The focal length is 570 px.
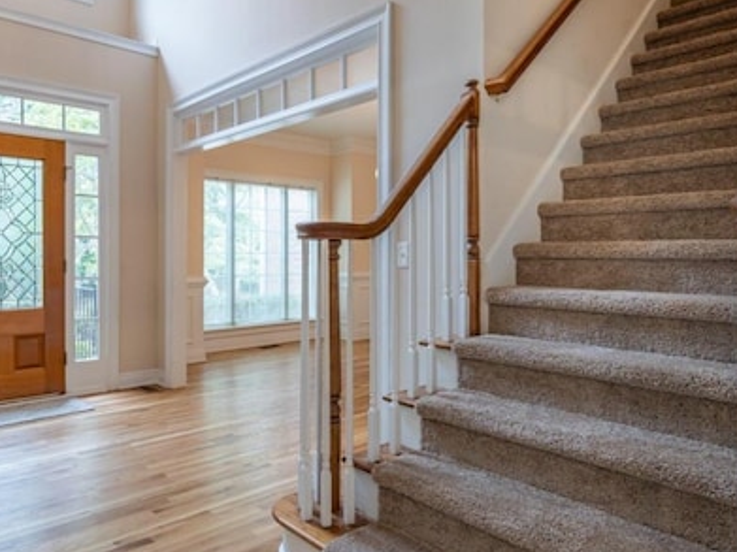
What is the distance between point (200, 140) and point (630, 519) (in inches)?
156

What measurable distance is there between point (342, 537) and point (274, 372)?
3600 millimetres

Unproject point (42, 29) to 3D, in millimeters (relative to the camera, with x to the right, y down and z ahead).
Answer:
(-2495, -1883, 4153)

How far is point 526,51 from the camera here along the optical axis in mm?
2640

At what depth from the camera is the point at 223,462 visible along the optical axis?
3043 mm

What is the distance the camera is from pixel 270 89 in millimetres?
3824

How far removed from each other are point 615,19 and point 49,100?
155 inches

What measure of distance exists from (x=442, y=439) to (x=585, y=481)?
0.53 m

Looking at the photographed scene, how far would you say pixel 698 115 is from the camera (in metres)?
2.84

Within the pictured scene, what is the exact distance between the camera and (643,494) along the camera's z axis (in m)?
1.61

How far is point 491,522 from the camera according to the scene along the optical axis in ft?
5.47

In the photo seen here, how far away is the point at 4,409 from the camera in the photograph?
12.7 feet

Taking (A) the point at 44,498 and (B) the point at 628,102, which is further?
(B) the point at 628,102

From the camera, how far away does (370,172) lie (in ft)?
24.9

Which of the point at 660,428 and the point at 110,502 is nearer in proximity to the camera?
the point at 660,428

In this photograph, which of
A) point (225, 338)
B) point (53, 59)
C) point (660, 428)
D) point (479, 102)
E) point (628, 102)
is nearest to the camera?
point (660, 428)

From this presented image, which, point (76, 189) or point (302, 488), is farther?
point (76, 189)

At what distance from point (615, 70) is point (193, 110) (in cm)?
306

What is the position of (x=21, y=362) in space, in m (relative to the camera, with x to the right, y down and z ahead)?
(-2.64, 0.66, 4.10)

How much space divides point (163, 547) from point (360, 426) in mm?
1594

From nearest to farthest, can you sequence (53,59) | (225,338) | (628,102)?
(628,102) < (53,59) < (225,338)

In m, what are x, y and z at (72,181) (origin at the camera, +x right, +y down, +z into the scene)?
(-2.36, -0.75, 4.34)

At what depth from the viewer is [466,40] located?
2580 millimetres
